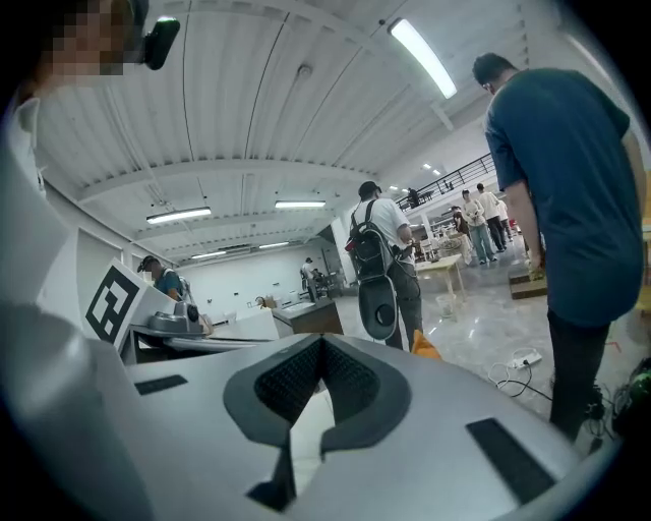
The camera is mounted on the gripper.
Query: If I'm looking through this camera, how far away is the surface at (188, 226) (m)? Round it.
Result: I'd say 2.86 meters.
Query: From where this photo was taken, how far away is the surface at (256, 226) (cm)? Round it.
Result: Looks like 440 centimeters.
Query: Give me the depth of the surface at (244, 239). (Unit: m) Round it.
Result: I'd estimate 4.82 meters.
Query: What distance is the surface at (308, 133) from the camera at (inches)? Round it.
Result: That's 71 inches.
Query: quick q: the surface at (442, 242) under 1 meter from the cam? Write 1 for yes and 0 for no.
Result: 0
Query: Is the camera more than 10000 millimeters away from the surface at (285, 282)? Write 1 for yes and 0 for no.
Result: 0
